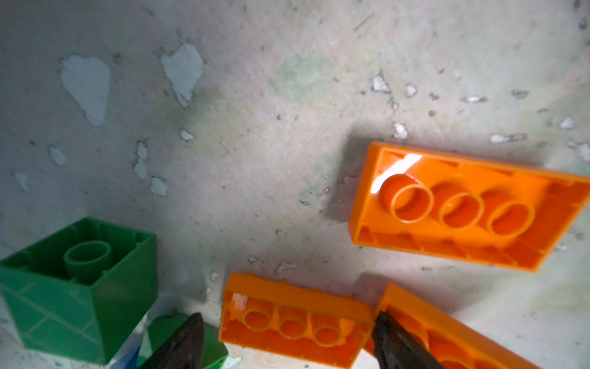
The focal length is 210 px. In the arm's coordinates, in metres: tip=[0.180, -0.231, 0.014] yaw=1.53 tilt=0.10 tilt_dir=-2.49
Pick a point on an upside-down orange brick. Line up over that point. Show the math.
Upside-down orange brick: at (294, 322)
Going straight down, the gripper lands at: (286, 318)
Gap right in the picture ≈ 0.004 m
Gap up in the picture ≈ -0.002 m
Picture right, in the arm's axes = (cos(yaw), sin(yaw)) = (cos(1.53), sin(1.53)) = (0.041, 0.999)
Picture up, in the arm's axes = (-sin(yaw), cos(yaw)) = (-0.999, 0.041)
Move = gap right × picture right + gap up × picture up = 0.004 × (0.041, 0.999) + (-0.002) × (-0.999, 0.041) = (0.002, 0.004) m
Target = tip + move = (0.180, -0.231) + (0.002, 0.004) = (0.182, -0.227) m
Length of the move = √(0.002² + 0.004²) = 0.004 m
Lined up before the move (within 0.02 m)? 0.004 < 0.02, so yes
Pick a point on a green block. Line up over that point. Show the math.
Green block: at (80, 288)
Going straight down, the gripper lands at: (286, 318)
Gap right in the picture ≈ -0.063 m
Gap up in the picture ≈ 0.034 m
Picture right, in the arm's axes = (cos(yaw), sin(yaw)) = (cos(1.53), sin(1.53)) = (0.041, 0.999)
Picture up, in the arm's axes = (-sin(yaw), cos(yaw)) = (-0.999, 0.041)
Move = gap right × picture right + gap up × picture up = -0.063 × (0.041, 0.999) + 0.034 × (-0.999, 0.041) = (-0.037, -0.062) m
Target = tip + move = (0.180, -0.231) + (-0.037, -0.062) = (0.143, -0.293) m
Length of the move = √((-0.037)² + (-0.062)²) = 0.072 m
Lined up before the move (within 0.02 m)? 0.072 ≥ 0.02, so no
